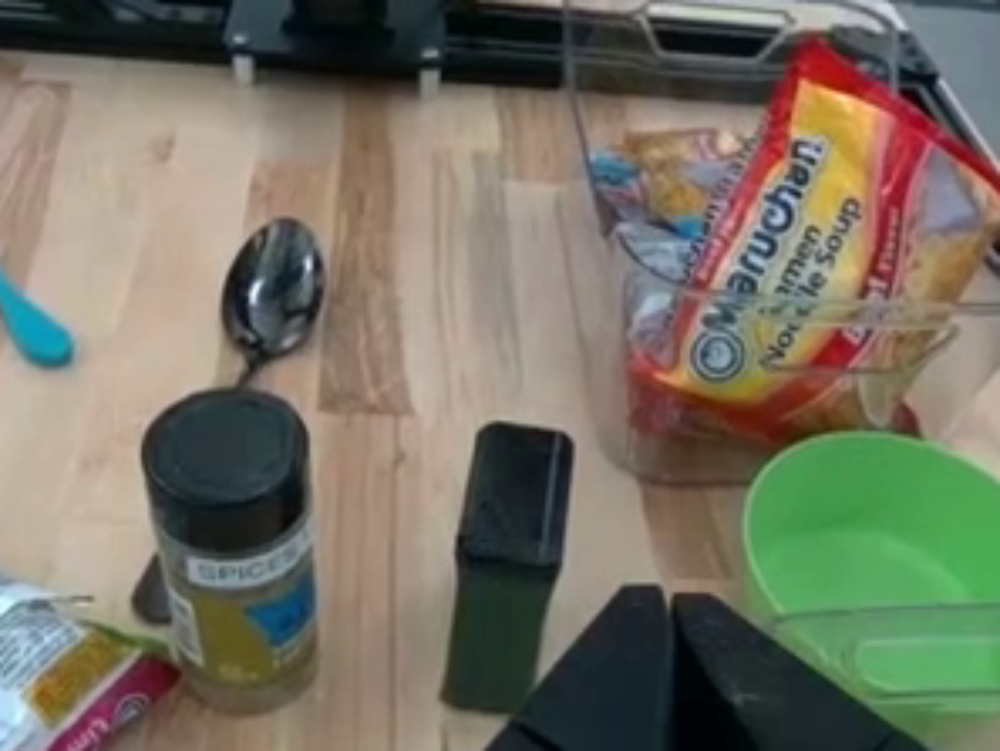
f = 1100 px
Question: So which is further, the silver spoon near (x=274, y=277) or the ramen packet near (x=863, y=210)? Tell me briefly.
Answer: Farther: the silver spoon

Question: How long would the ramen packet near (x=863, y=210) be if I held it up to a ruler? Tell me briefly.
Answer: Around 13.6 centimeters, longest side.

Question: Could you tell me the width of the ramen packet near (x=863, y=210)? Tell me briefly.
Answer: About 9.5 centimeters.

